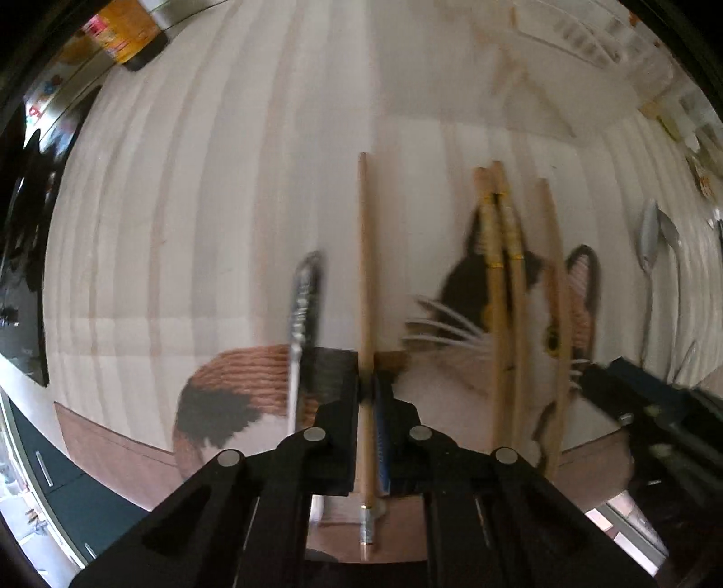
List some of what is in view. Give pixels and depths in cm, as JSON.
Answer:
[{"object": "chopstick", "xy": [365, 290], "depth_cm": 12.8}]

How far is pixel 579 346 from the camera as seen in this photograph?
4.90 inches

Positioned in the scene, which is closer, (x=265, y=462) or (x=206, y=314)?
(x=265, y=462)

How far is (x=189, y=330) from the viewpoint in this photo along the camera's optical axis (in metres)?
0.132

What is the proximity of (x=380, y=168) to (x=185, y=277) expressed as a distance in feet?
0.400

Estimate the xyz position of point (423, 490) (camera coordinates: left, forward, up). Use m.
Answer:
(-0.016, 0.061, -0.048)

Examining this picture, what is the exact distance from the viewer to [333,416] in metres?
0.088

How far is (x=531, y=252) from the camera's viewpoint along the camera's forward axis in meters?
0.126

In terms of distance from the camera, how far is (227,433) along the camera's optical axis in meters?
0.131

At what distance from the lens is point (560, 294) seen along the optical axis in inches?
4.92

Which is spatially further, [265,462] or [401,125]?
[401,125]

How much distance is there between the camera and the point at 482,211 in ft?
0.417

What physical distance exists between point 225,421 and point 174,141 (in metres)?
0.188

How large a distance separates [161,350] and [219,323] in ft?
0.160

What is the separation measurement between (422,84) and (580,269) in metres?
0.148

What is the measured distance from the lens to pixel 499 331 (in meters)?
0.126

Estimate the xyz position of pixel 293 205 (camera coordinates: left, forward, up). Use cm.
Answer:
(3.6, 13.0, 5.2)
